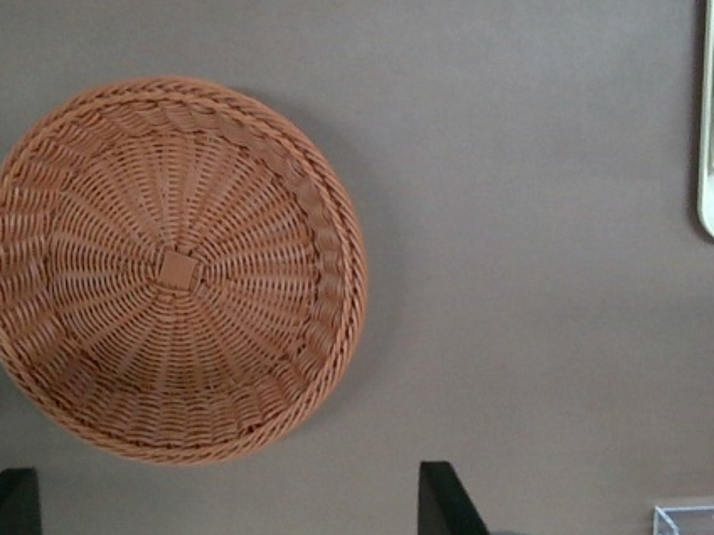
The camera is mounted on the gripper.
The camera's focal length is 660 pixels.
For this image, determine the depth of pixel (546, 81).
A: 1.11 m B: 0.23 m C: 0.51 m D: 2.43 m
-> C
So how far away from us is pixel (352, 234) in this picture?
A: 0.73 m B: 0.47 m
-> B
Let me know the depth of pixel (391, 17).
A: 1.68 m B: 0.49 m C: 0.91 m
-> B
